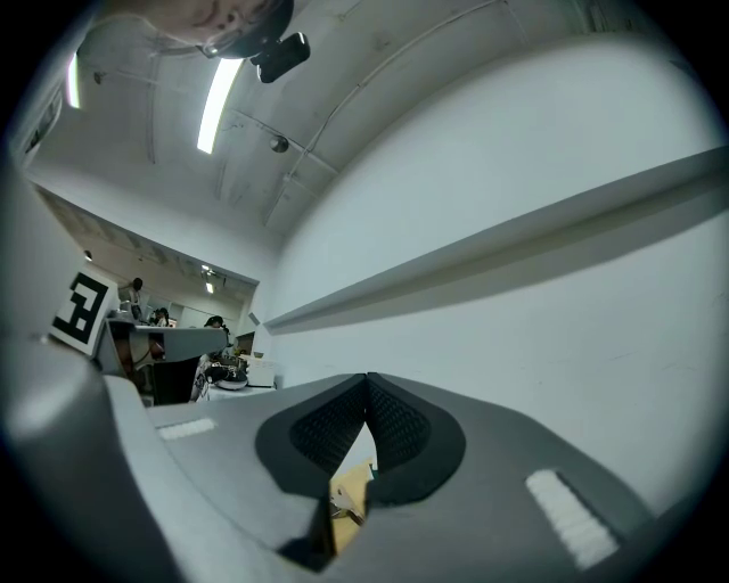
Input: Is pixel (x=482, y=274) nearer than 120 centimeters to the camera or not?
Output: Yes
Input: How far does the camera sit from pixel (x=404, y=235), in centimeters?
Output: 68.4 centimeters
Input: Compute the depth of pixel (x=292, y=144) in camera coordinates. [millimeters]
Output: 1347 millimeters
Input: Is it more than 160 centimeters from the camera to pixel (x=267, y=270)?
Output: Yes
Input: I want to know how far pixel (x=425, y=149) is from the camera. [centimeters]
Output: 75.8 centimeters
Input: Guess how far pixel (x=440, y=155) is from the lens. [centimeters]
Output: 66.3 centimeters
